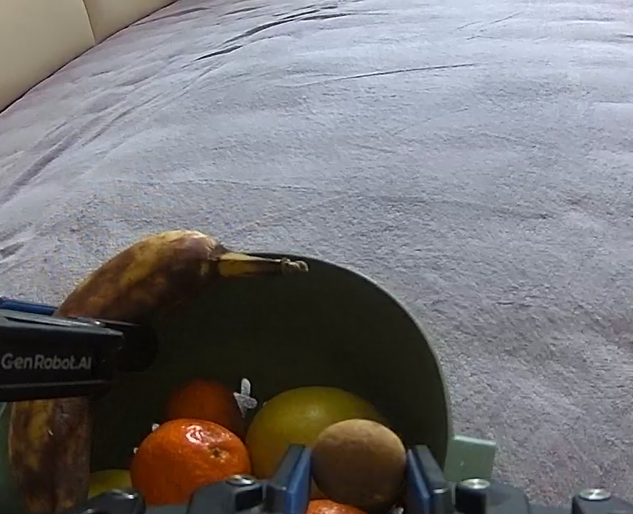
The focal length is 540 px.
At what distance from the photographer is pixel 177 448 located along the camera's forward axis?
0.638ft

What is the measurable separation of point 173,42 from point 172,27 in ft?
0.655

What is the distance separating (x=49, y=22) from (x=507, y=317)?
1.379m

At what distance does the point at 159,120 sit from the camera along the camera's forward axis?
69.6 cm

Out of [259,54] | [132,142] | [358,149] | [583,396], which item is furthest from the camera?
[259,54]

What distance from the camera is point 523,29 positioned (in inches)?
28.32

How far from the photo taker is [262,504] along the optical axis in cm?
9.8

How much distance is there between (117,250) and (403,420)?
0.323m

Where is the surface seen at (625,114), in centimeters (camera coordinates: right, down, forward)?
(29.4, -14.8, 45.8)

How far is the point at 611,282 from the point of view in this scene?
29.3 centimetres

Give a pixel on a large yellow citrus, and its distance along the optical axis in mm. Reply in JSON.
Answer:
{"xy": [296, 421], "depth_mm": 208}

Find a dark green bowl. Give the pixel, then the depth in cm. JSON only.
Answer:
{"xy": [411, 334], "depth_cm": 20.4}

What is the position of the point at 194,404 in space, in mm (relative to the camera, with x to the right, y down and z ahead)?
(-58, 68, 246)

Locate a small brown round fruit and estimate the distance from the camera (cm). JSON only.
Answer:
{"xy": [358, 464], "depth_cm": 13.3}

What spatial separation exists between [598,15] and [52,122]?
928 millimetres

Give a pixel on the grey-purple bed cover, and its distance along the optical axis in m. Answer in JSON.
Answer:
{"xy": [586, 167], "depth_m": 0.396}

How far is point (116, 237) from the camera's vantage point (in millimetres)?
466

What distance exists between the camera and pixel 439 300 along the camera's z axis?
1.036 ft

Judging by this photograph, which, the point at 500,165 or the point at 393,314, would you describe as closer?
the point at 393,314

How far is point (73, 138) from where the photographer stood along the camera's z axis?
0.737 m

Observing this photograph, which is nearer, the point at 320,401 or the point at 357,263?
the point at 320,401
